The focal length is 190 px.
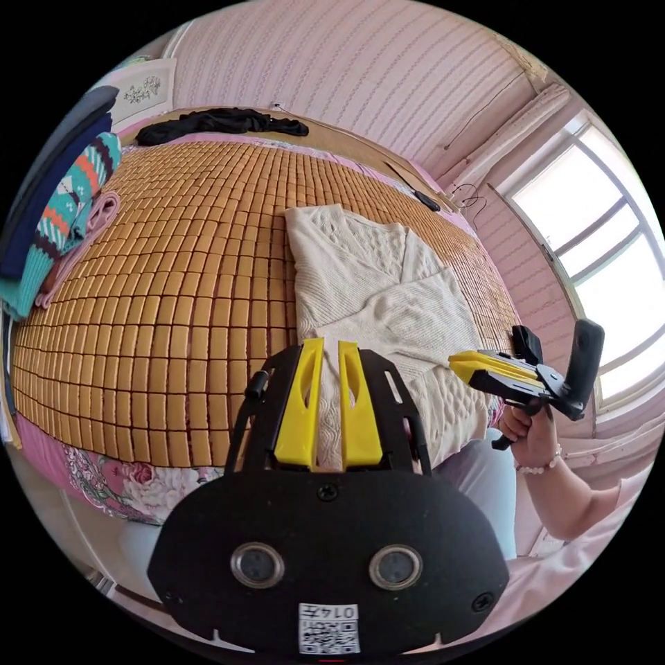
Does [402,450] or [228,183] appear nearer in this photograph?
[402,450]

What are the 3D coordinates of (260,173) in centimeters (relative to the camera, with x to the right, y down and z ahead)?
(-19.2, -42.6, 37.0)

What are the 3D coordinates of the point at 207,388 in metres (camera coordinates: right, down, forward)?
(-0.145, 0.056, 0.189)

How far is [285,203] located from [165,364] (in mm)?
380

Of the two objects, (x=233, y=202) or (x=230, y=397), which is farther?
(x=233, y=202)

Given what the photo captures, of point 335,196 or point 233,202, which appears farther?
point 335,196

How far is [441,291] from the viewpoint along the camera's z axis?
0.44 m

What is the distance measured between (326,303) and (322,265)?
0.06 meters

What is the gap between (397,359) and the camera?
29.9cm

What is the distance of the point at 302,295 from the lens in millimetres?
251

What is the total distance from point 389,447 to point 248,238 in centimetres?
34.4

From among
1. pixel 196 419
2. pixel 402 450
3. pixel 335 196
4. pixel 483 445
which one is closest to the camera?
pixel 402 450

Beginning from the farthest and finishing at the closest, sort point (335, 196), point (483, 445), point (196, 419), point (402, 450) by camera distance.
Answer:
1. point (335, 196)
2. point (483, 445)
3. point (196, 419)
4. point (402, 450)

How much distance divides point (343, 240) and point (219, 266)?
0.24m

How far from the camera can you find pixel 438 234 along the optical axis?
63.5 centimetres

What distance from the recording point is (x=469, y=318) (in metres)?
0.46

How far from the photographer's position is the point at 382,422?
2.84 inches

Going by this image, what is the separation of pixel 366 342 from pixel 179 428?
10.60 inches

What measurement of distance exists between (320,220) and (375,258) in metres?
0.14

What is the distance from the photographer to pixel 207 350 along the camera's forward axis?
202 mm

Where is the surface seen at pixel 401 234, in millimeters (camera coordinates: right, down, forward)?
(176, -279, 459)

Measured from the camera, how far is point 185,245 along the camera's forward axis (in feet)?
0.74

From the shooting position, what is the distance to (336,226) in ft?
1.23
